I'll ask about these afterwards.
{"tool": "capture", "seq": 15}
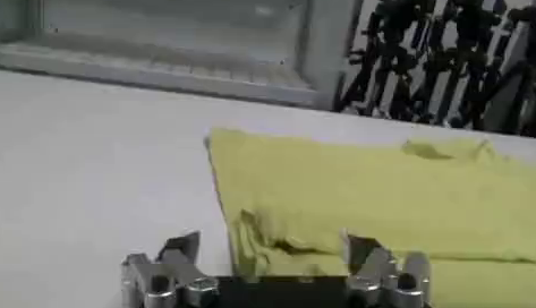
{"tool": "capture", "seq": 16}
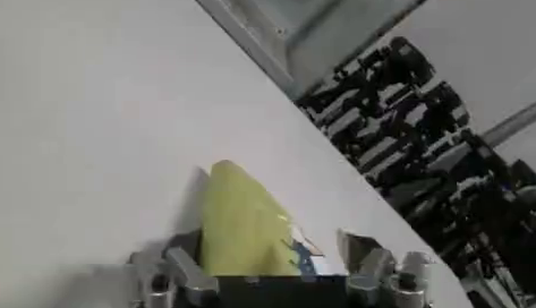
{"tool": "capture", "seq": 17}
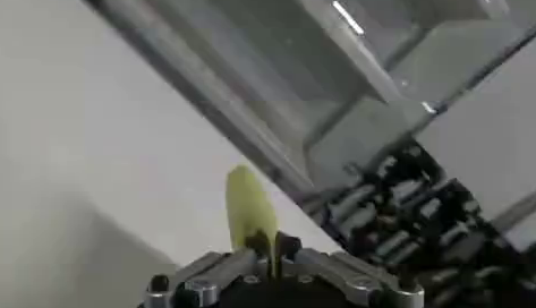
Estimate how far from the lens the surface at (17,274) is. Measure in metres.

0.20m

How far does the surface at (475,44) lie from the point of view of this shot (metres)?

1.05m

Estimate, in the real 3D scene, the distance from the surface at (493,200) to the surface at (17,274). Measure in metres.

2.09m

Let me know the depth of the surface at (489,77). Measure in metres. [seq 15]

1.43m

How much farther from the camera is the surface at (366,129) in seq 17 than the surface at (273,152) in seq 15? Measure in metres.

0.74m

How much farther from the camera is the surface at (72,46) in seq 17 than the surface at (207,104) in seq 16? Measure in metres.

0.08m

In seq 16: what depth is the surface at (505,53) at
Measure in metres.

1.65m

